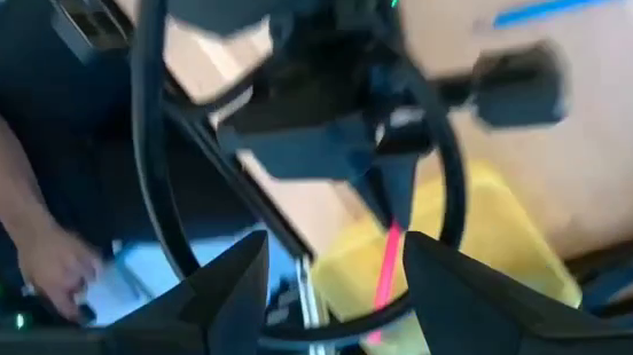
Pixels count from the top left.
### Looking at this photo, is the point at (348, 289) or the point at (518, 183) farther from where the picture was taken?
point at (348, 289)

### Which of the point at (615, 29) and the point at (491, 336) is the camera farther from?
point at (615, 29)

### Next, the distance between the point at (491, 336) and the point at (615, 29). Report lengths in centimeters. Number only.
27.6

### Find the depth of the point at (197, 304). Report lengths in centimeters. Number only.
6.2

